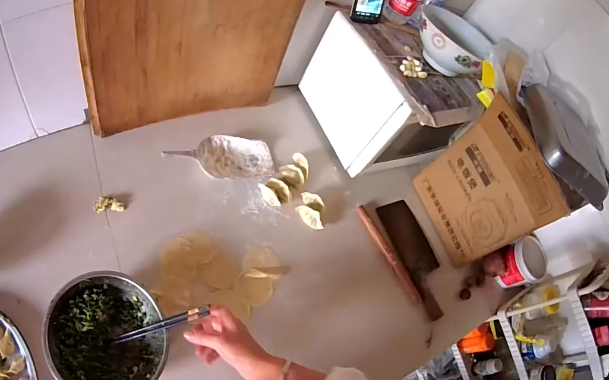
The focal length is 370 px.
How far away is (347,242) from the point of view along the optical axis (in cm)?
78.7

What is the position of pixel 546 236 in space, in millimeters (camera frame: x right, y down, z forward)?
(680, 104, 859)

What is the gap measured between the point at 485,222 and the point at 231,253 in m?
0.56

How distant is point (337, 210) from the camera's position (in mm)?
824

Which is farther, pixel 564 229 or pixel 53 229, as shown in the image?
pixel 564 229

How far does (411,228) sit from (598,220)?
0.52 meters

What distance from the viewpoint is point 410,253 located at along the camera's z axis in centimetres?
84.7

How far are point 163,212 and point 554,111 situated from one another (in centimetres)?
79.7

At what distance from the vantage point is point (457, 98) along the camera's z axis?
2.389ft

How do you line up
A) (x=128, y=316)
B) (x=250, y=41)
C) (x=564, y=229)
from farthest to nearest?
1. (x=564, y=229)
2. (x=250, y=41)
3. (x=128, y=316)

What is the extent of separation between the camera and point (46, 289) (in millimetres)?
537

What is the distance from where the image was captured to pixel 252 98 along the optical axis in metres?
0.86

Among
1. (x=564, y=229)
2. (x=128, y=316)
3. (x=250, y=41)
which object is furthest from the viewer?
(x=564, y=229)

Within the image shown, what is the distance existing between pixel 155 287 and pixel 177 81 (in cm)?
42.3

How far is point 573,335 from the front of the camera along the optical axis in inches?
30.05

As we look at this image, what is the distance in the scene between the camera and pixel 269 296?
0.68 metres

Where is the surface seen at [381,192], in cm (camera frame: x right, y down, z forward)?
(19.3, 0.3, 90.5)

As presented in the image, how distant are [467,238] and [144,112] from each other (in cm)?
80.2

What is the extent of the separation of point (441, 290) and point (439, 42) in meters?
0.57

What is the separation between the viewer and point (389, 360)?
681 mm

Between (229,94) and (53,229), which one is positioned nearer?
(53,229)

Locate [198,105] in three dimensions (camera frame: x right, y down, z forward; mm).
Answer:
(-243, -202, 810)

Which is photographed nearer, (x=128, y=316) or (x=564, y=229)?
(x=128, y=316)
